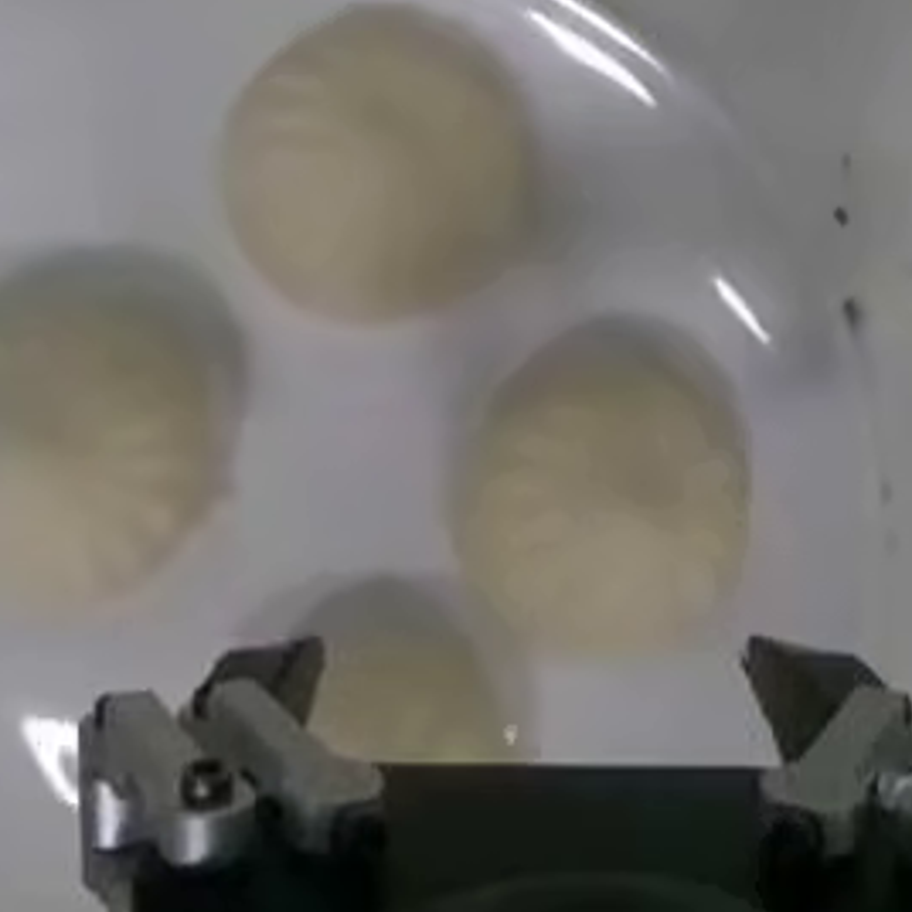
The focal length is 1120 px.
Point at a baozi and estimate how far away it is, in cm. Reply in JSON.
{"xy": [604, 484], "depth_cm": 30.1}
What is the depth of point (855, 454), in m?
0.312
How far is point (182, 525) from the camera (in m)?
0.285
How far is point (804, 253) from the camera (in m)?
0.311
